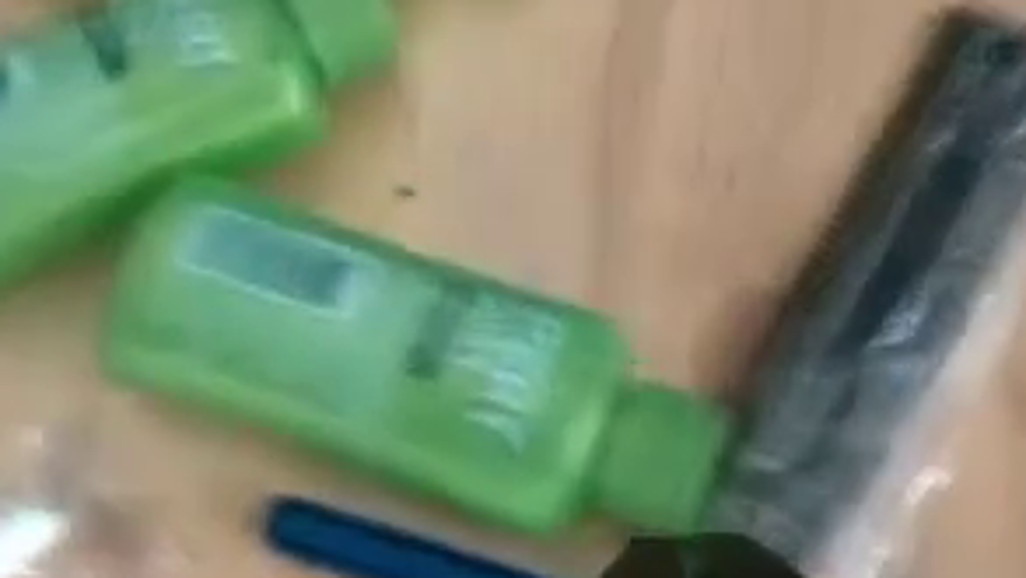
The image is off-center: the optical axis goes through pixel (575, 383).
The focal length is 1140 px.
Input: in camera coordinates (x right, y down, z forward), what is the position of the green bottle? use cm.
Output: (-3.0, -0.3, 17.4)
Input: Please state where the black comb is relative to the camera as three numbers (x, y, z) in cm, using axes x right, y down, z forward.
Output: (5.3, -1.9, 20.4)
